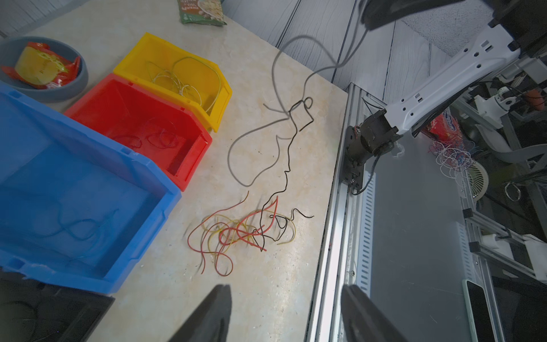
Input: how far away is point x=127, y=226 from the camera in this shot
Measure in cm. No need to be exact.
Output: 31
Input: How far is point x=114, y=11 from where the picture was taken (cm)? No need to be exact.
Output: 46
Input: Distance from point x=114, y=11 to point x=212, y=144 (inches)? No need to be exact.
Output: 15
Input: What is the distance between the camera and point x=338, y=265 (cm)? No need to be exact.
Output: 42
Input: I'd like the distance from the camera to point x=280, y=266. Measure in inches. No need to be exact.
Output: 15
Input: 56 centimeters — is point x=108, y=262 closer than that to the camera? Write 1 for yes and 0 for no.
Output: 1
